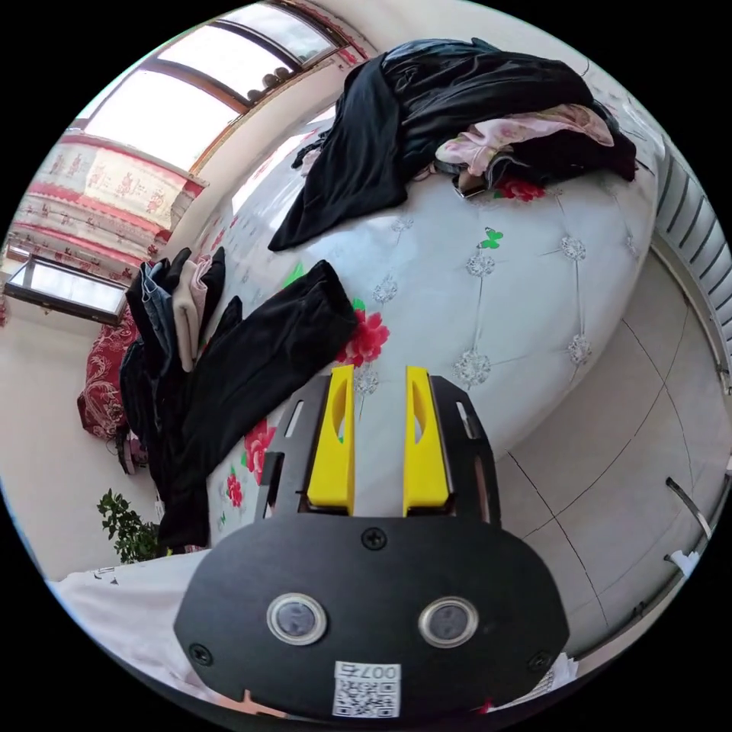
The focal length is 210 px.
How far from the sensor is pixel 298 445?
0.08 m

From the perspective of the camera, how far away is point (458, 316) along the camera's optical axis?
8.29 inches

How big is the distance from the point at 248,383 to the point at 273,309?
0.15m

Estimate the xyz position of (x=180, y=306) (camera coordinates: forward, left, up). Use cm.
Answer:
(44.1, 51.9, 18.7)

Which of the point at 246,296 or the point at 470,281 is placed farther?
the point at 246,296

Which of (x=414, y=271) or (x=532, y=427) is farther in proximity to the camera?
(x=414, y=271)

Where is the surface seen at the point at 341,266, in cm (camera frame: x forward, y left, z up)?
(31.1, 4.2, 16.8)

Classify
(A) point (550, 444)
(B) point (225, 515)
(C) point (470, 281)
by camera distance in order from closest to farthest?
(A) point (550, 444), (C) point (470, 281), (B) point (225, 515)

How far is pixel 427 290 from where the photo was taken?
0.766ft

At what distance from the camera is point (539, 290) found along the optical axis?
0.555 ft

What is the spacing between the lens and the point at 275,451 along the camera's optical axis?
74 mm

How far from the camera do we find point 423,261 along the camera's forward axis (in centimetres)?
24.2

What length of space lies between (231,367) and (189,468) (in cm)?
34.5

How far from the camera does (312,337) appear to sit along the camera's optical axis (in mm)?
272

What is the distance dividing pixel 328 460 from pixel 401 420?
0.16 meters

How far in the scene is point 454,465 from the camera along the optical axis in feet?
0.22

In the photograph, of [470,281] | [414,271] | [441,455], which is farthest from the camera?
[414,271]

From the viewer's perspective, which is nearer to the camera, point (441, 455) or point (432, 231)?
point (441, 455)

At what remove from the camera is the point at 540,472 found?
147 mm

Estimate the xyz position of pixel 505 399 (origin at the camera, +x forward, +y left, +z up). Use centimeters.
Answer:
(17.5, -12.7, -2.3)

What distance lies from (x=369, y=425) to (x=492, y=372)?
14.3 cm

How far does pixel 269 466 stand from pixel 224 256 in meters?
0.95

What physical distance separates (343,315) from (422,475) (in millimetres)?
237
